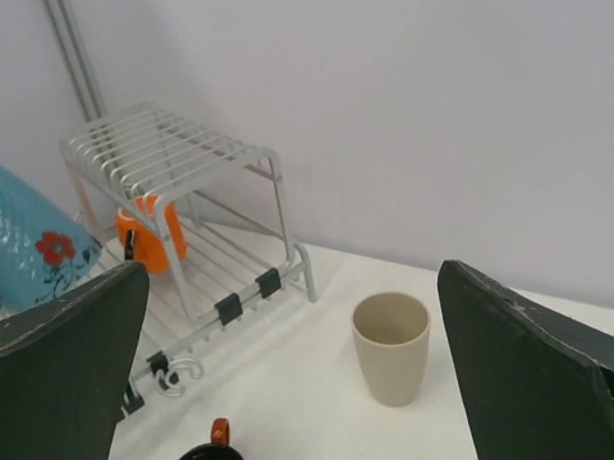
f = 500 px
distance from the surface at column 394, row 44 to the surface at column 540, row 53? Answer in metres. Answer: 0.157
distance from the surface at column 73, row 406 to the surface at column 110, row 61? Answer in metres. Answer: 0.821
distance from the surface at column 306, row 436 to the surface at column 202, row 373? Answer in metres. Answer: 0.143
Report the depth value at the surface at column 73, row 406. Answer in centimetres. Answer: 10.4
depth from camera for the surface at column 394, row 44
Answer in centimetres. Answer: 57.1
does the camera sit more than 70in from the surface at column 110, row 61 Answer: No.
